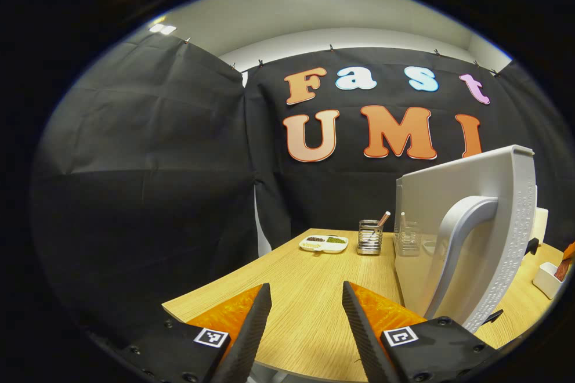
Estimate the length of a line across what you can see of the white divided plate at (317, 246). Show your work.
Actual span: about 16.8 cm
Edge pixels: (299, 244), (347, 244)
Span in pixels = 347 - 299 = 48 px
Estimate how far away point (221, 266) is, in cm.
79.4
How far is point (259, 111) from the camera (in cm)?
100.2
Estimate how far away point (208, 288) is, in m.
0.302
